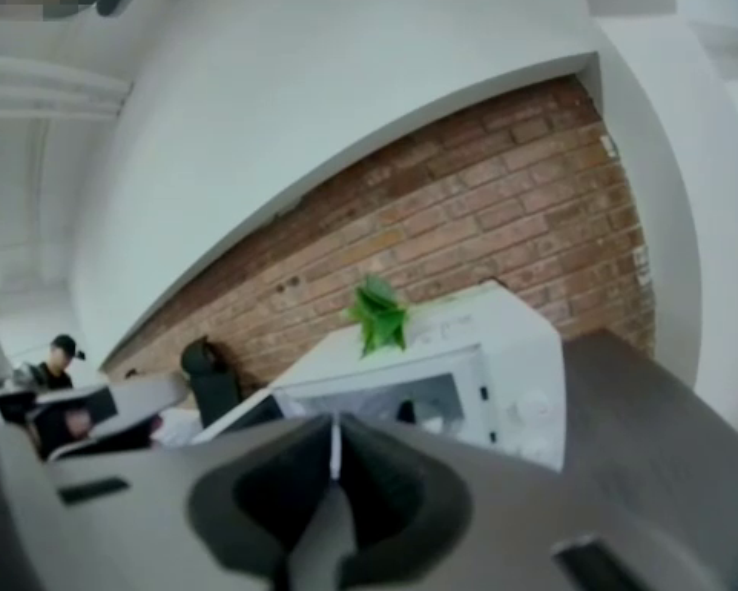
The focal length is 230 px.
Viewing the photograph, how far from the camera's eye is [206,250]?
690 mm

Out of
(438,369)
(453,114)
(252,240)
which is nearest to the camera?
(438,369)

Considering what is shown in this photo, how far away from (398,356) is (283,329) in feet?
2.082

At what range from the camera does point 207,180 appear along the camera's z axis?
0.627 m

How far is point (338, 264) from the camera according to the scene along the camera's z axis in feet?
2.336

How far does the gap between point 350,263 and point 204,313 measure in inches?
31.97

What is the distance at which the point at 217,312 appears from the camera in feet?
3.037

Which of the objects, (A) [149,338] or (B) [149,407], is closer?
(B) [149,407]

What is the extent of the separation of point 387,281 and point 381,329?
1.142 ft

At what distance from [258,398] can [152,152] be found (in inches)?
47.45

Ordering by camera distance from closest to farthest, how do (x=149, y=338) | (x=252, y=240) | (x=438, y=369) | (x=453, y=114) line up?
(x=438, y=369), (x=453, y=114), (x=252, y=240), (x=149, y=338)

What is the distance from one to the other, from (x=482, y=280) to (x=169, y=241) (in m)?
1.157

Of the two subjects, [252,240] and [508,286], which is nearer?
[508,286]

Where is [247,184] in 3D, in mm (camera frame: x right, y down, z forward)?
(-347, -332, 588)

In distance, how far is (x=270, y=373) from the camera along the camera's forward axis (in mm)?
898

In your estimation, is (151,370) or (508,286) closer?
(508,286)

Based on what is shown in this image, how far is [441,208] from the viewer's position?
599 millimetres

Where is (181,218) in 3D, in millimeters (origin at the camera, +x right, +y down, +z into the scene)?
(-711, -309, 699)

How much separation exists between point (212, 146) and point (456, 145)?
0.758 metres

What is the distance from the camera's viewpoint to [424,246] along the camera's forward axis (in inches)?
24.88

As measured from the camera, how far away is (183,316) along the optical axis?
1.029 m

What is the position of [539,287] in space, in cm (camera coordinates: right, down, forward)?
(45.6, -2.3, 56.2)

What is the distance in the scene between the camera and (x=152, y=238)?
788 mm
